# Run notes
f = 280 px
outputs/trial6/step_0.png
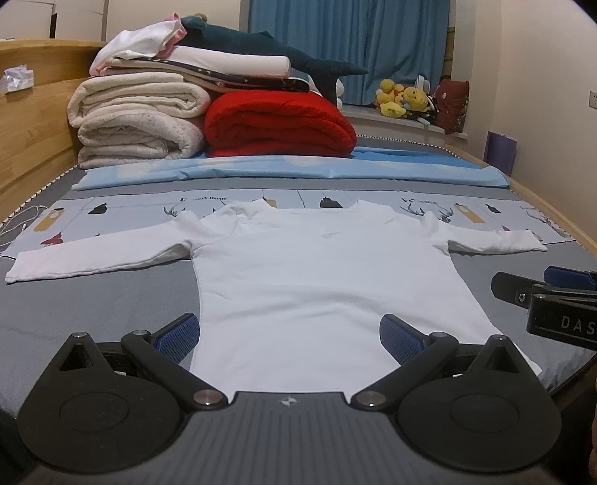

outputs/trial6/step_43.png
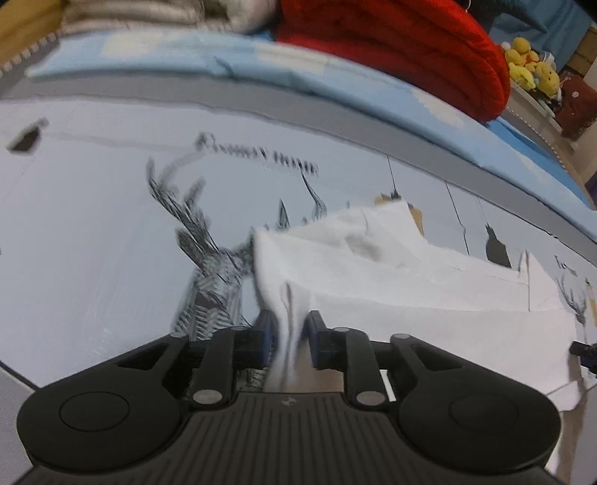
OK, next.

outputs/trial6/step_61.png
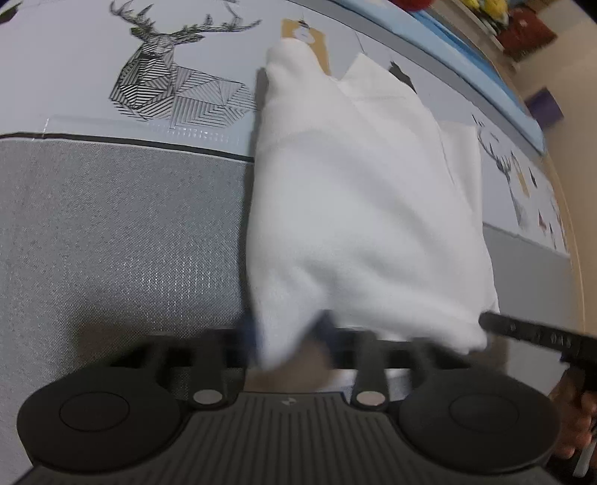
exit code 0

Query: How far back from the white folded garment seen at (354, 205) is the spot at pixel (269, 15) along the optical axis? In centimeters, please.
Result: 11.8 centimeters.
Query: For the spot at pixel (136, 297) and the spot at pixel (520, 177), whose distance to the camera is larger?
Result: The spot at pixel (520, 177).
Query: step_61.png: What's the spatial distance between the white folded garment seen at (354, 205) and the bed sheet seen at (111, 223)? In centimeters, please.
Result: 15.1 centimeters.
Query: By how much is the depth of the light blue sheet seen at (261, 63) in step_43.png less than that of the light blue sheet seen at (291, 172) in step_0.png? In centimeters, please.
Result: 51.7 centimeters.
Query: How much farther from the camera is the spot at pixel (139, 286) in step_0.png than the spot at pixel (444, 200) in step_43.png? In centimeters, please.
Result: 9.1 centimeters.
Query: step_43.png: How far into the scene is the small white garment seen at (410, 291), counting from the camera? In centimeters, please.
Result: 20.2 centimeters.
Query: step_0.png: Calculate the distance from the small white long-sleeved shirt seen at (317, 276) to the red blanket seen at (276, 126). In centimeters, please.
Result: 69.8 centimeters.
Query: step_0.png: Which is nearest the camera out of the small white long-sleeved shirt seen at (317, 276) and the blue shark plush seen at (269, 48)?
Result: The small white long-sleeved shirt.
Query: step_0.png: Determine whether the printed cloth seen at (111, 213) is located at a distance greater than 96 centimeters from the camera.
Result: No.
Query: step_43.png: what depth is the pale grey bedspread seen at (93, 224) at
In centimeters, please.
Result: 18.5 centimeters.
